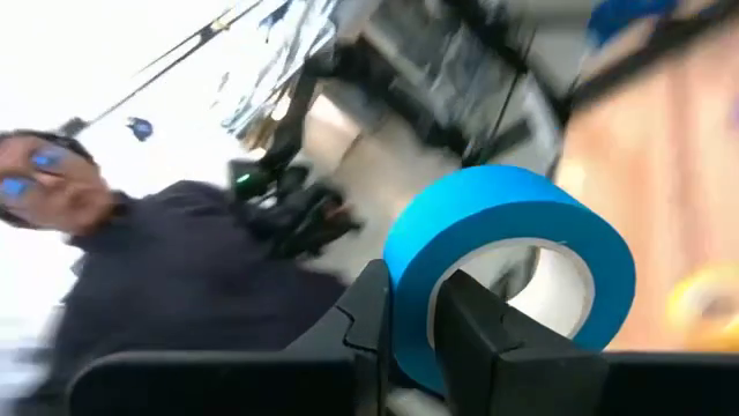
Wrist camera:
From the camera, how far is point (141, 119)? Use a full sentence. From where the picture was taken, point (141, 119) is about 274.5 centimetres away.
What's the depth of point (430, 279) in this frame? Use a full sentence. From the viewpoint of this photo, point (430, 279) is 8.9 centimetres away.
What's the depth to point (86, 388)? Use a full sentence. The distance between the lens and point (86, 388) is 3.5 centimetres.
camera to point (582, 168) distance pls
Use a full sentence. Looking through the camera, point (582, 168) is about 54.3 centimetres away.
